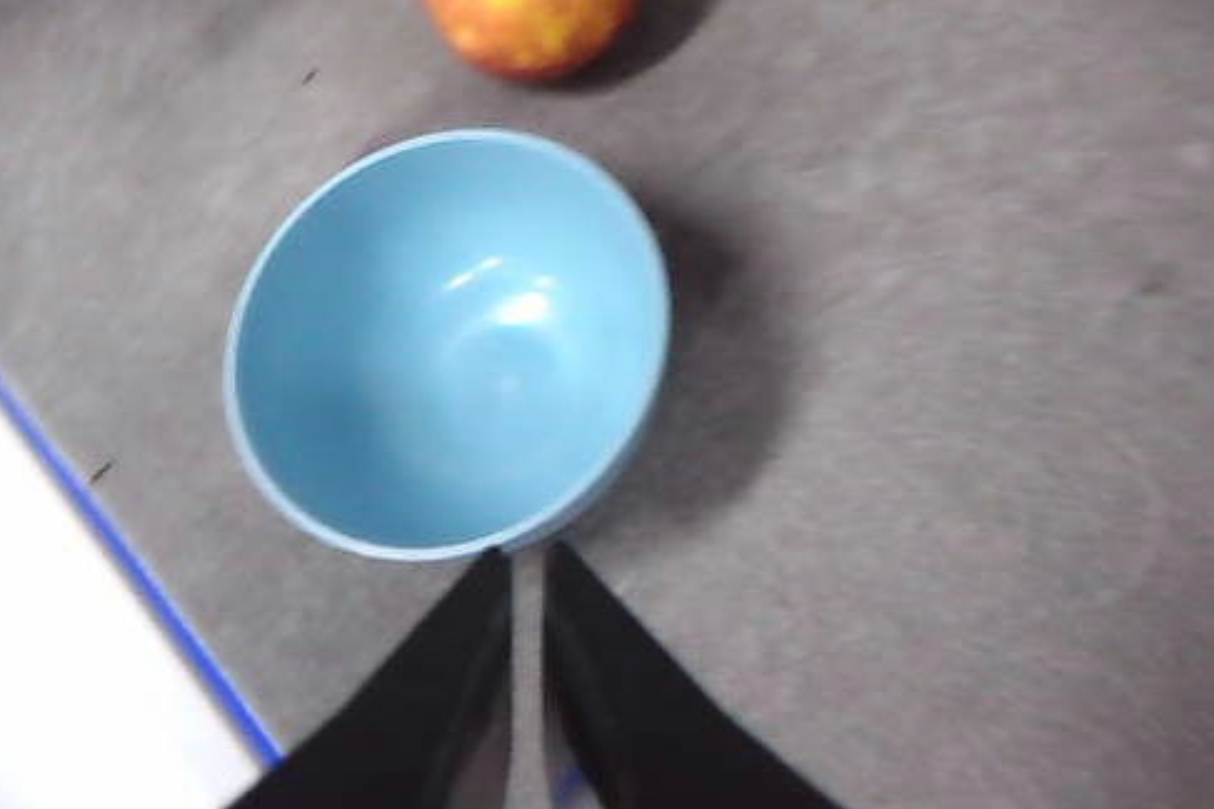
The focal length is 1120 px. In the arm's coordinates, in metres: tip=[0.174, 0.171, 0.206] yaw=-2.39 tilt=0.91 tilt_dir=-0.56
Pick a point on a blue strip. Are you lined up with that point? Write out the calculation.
Blue strip: at (78, 513)
Spot straight below the gripper: (751, 771)
Offset right in the picture ≈ -0.207 m
Offset up in the picture ≈ 0.082 m
Picture right, in the arm's axes = (cos(yaw), sin(yaw)) = (cos(-2.39), sin(-2.39)) = (-0.731, -0.683)
Picture up, in the arm's axes = (-sin(yaw), cos(yaw)) = (0.683, -0.731)
Move = offset right × picture right + offset up × picture up = -0.207 × (-0.731, -0.683) + 0.082 × (0.683, -0.731) = (0.207, 0.081) m
New position = tip + move = (0.174, 0.171) + (0.207, 0.081) = (0.381, 0.252) m
Length of the move = √(0.207² + 0.081²) = 0.222 m
Lined up (within 0.02 m)? 0.222 ≥ 0.02, so no
